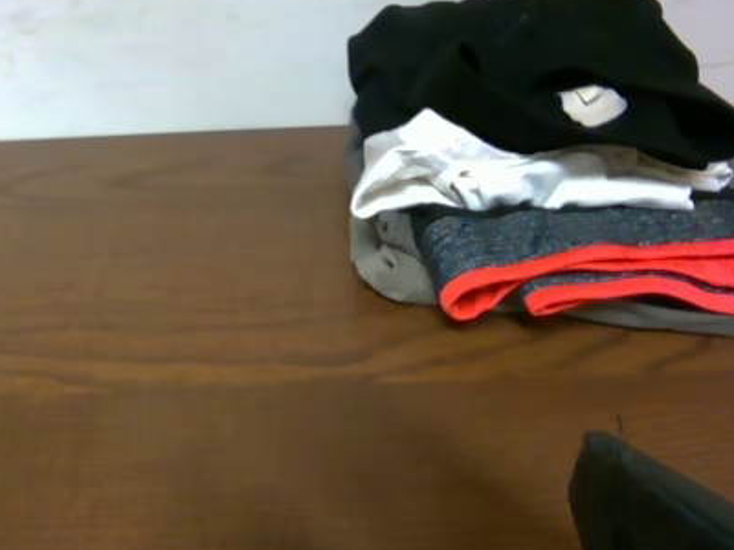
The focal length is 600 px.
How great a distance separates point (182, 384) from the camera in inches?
12.10

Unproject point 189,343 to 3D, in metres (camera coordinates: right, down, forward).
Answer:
(-0.102, 0.040, 0.332)

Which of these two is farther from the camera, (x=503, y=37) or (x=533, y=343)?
(x=503, y=37)

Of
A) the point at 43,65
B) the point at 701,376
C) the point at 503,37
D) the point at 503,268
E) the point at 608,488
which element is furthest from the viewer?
the point at 43,65

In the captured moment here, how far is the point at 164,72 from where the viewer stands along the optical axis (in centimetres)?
54.0

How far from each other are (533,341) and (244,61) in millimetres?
371

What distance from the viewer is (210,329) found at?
13.53 inches

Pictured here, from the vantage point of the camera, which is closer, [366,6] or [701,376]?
[701,376]

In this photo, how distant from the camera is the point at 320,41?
545 millimetres

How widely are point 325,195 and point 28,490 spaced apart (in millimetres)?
305

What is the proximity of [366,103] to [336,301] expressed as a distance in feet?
0.522

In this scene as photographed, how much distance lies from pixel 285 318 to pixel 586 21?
0.262 metres

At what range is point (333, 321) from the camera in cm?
35.4

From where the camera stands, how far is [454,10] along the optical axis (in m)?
0.429

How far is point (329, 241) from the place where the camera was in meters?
0.424

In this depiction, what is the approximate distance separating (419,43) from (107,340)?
11.02 inches

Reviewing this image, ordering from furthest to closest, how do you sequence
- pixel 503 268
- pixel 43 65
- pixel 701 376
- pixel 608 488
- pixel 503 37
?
pixel 43 65 → pixel 503 37 → pixel 701 376 → pixel 503 268 → pixel 608 488

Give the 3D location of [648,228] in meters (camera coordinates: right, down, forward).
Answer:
(0.142, -0.024, 0.327)

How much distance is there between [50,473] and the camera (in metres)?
0.257

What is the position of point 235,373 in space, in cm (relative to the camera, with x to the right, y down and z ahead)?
(-7.1, 5.3, 31.6)

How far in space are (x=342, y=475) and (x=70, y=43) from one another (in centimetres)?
46.9

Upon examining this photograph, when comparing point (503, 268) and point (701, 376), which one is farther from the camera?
point (701, 376)

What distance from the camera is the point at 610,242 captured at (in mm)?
315
